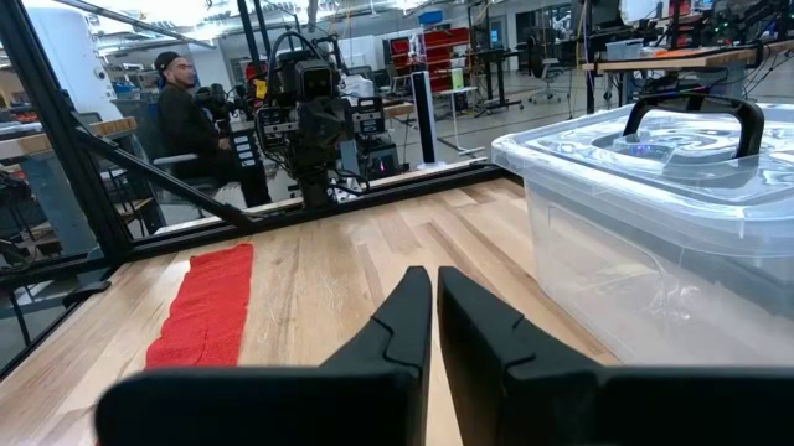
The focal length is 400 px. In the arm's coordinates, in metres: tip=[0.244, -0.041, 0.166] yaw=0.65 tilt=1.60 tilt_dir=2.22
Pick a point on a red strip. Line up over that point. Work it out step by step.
Red strip: pixel (200, 340)
Spot straight below the gripper: below the picture
Gap right in the picture: about -0.254 m
Gap up in the picture: about 0.272 m
Picture right, in the arm's axes = (cos(yaw), sin(yaw)) = (cos(0.65), sin(0.65)) = (0.796, 0.605)
Picture up, in the arm's axes = (-sin(yaw), cos(yaw)) = (-0.605, 0.796)
Move = gap right * picture right + gap up * picture up = -0.254 * (0.796, 0.605) + 0.272 * (-0.605, 0.796) = (-0.367, 0.063) m
Target = tip + move = (0.244, -0.041) + (-0.367, 0.063) = (-0.123, 0.022) m
Length of the move = sqrt((-0.367)^2 + 0.063^2) = 0.372 m
Lined up already (within 0.02 m)? 0.372 >= 0.02, so no
